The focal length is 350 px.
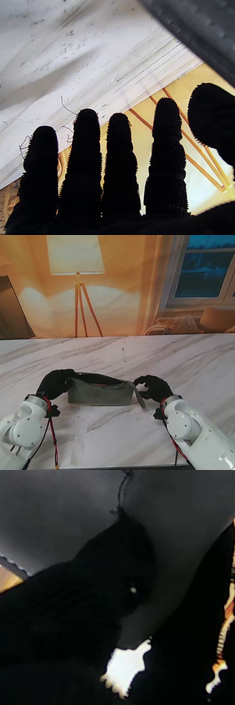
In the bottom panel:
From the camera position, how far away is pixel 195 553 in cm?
12.7

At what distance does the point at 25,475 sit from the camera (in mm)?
136

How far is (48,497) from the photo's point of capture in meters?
0.138

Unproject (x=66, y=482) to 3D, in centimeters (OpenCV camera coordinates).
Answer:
(-1.9, -4.0, 13.3)

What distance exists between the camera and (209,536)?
124mm

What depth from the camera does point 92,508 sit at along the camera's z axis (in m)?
0.134

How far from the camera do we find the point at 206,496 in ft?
0.388

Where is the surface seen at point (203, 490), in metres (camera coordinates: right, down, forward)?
(0.029, -0.033, 0.117)

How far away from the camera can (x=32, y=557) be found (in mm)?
152

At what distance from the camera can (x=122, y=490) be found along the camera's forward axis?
12.7 cm

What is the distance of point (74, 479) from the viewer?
0.131 meters
